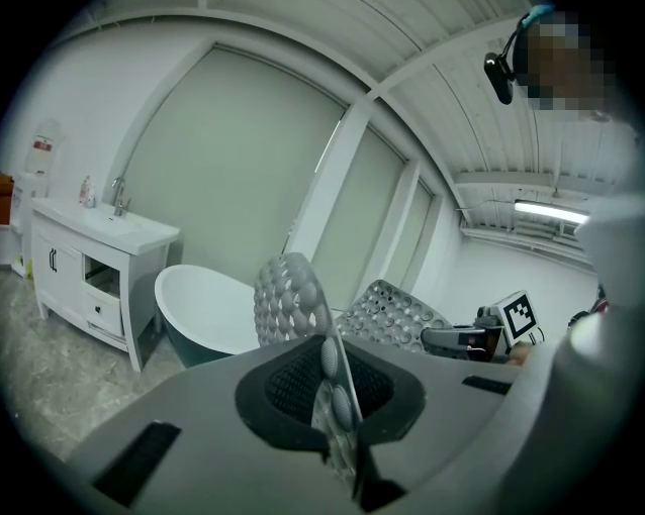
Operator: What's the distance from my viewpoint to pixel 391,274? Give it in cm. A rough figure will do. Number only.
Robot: 207
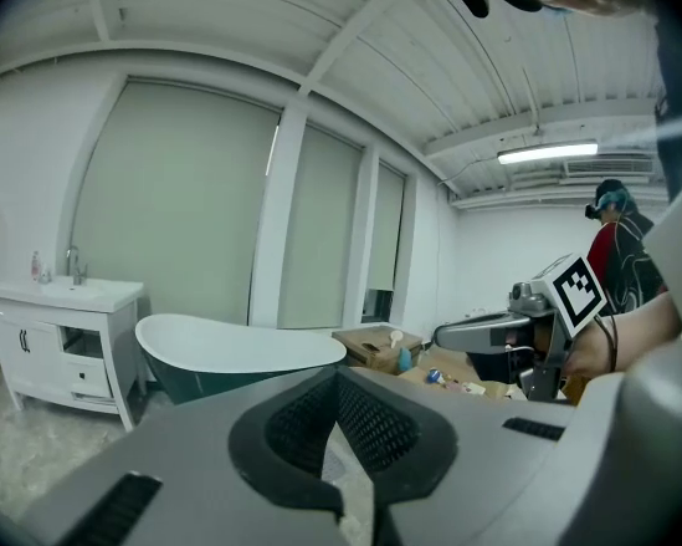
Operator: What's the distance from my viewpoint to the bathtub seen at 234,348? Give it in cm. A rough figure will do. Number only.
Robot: 113
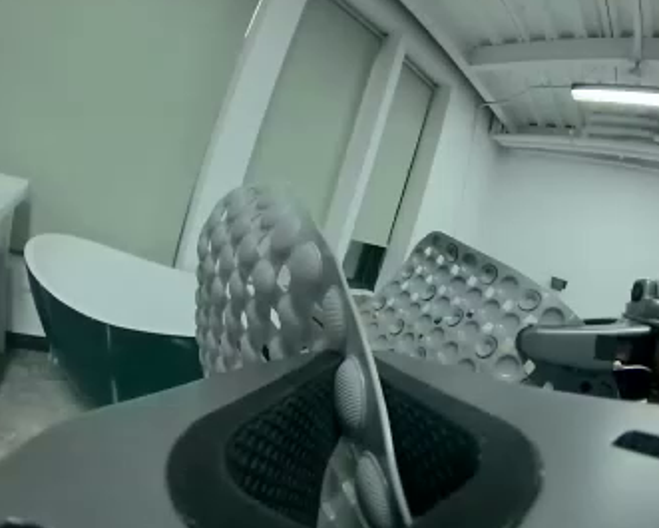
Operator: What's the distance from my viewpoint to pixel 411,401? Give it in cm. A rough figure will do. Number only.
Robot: 8
